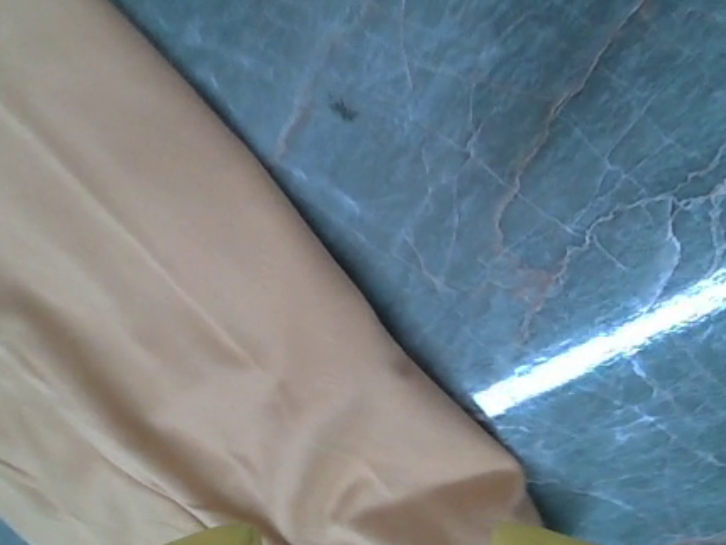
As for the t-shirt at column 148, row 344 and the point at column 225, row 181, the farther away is the t-shirt at column 148, row 344.
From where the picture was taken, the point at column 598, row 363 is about 16 cm away.
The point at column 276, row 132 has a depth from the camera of 17 cm.
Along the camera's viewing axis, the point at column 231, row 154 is 17 cm out.
